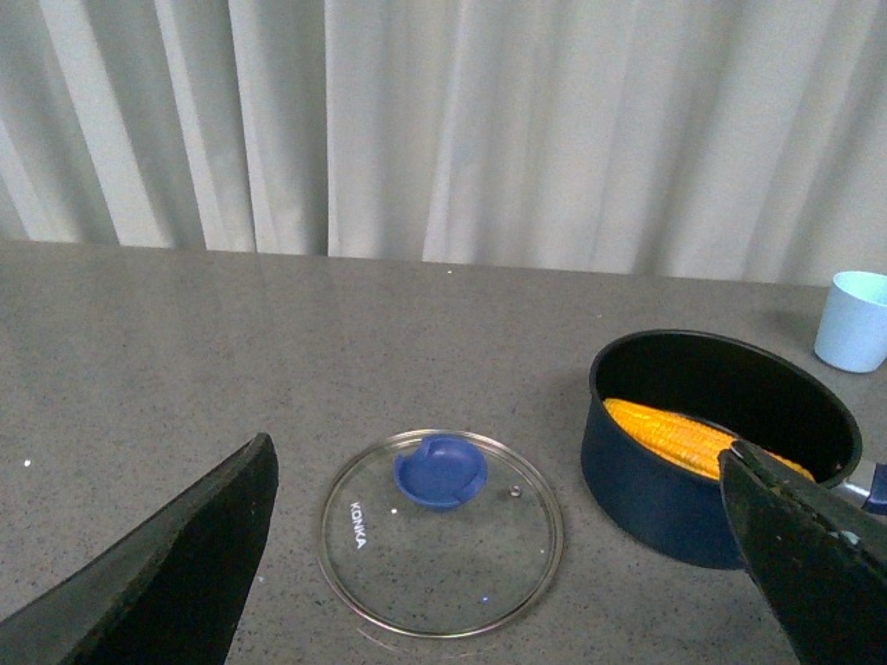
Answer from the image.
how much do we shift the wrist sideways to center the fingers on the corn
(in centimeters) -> About 15.5 cm right, I think.
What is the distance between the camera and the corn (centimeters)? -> It's about 37.1 cm away.
